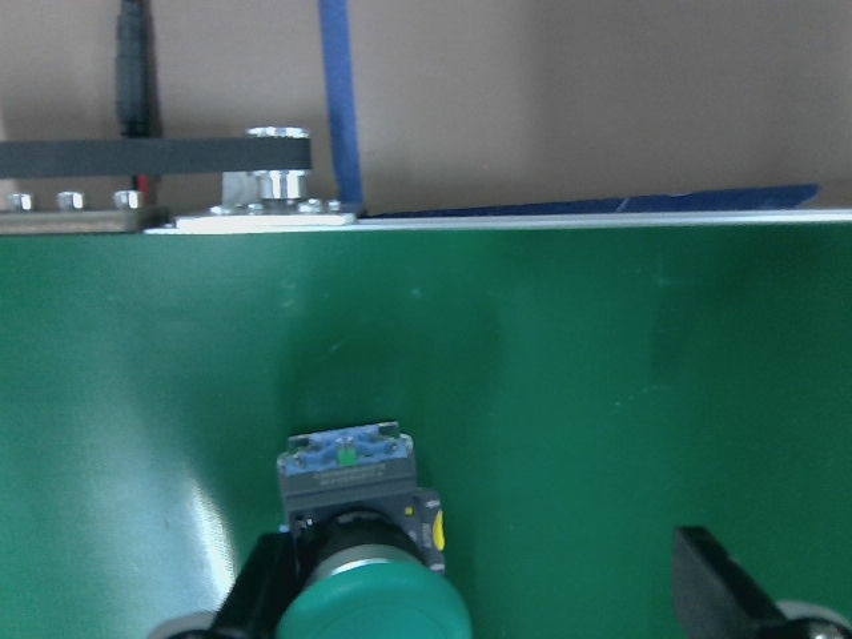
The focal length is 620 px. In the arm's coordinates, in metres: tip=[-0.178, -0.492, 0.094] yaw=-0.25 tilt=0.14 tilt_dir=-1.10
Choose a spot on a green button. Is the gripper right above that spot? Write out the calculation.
Green button: pixel (394, 599)
Spot straight below the gripper: (462, 490)
Error right in the picture ≈ -0.022 m
Error up in the picture ≈ 0.006 m (measured in the arm's xy plane; from this camera angle, the point appears below the landing spot)
Picture right, in the arm's axes = (cos(yaw), sin(yaw)) = (cos(-0.25), sin(-0.25)) = (0.969, -0.247)
Picture up, in the arm's axes = (-sin(yaw), cos(yaw)) = (0.247, 0.969)
Move = error right * picture right + error up * picture up = -0.022 * (0.969, -0.247) + 0.006 * (0.247, 0.969) = (-0.020, 0.011) m
Goal = tip + move = (-0.178, -0.492) + (-0.020, 0.011) = (-0.198, -0.481) m
Length of the move = sqrt((-0.020)^2 + 0.011^2) = 0.023 m
Lined up (within 0.02 m)? 0.023 >= 0.02, so no
